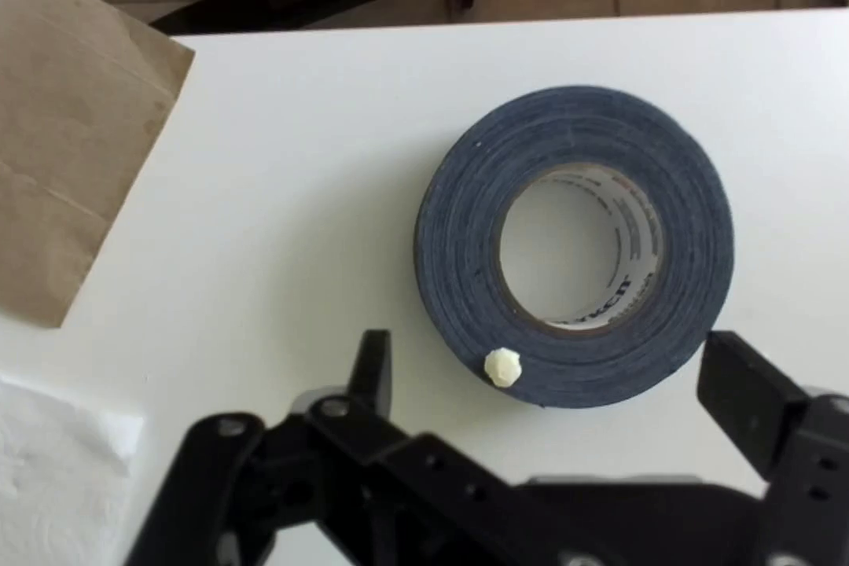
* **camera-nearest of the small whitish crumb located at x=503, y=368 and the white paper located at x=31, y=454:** small whitish crumb
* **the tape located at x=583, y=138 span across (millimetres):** 155
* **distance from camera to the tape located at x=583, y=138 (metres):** 0.274
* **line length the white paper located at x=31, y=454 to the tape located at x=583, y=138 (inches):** 12.8
